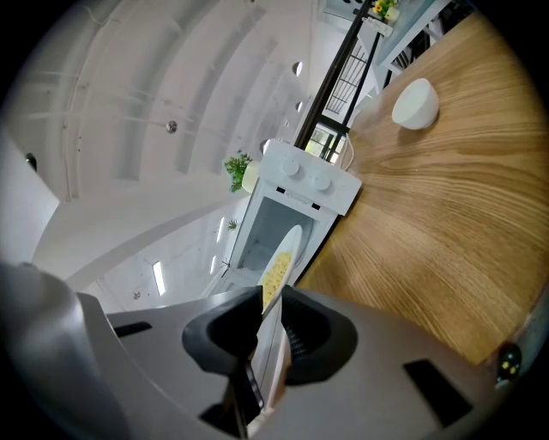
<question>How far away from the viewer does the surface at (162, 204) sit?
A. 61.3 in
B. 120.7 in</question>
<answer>A</answer>
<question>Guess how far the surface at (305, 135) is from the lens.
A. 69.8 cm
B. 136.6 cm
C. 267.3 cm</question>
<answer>A</answer>
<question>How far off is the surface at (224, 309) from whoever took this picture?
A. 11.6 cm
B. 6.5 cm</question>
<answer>B</answer>
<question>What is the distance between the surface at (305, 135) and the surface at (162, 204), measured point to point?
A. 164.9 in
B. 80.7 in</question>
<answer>B</answer>
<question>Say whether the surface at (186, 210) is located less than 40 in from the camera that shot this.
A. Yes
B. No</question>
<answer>B</answer>
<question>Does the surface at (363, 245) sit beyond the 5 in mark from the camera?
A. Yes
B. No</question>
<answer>A</answer>
